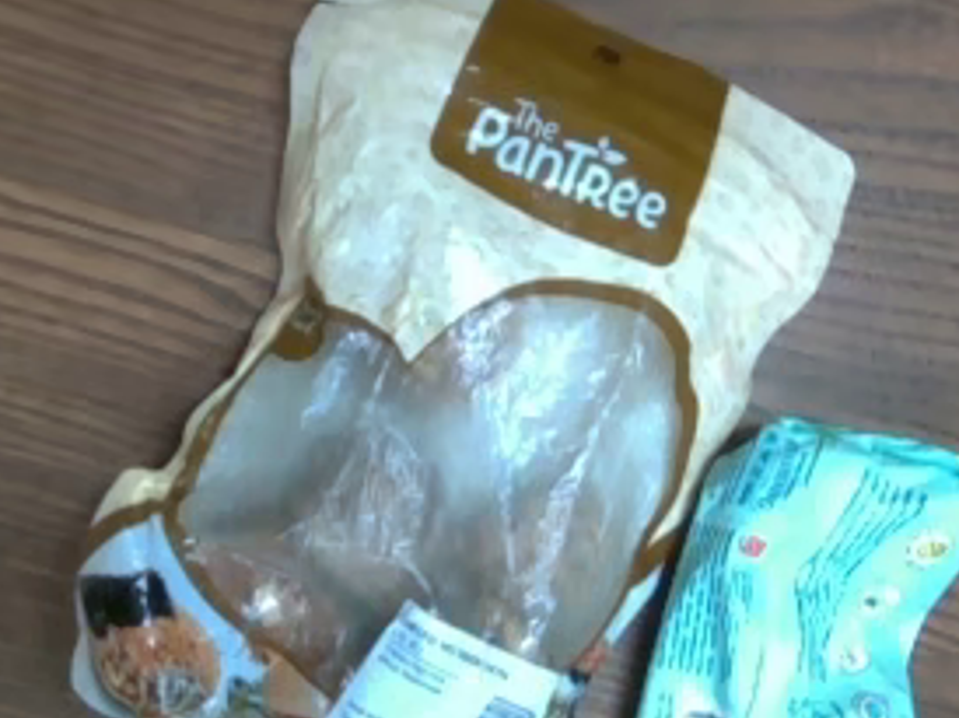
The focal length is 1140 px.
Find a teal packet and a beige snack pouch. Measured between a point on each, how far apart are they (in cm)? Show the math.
Teal packet: pixel (848, 520), depth ≈ 28.5 cm
Beige snack pouch: pixel (365, 579), depth ≈ 27.4 cm
Gap across the image ≈ 12.1 cm
Depth gap = 28.5 − 27.4 = 1.1 cm
Straight-line distance = √(gap across the image² + depth gap²) = √(12.1² + 1.1²) = 12.1 cm
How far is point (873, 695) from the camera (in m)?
0.292
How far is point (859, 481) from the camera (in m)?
0.283
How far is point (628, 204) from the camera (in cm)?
28.7
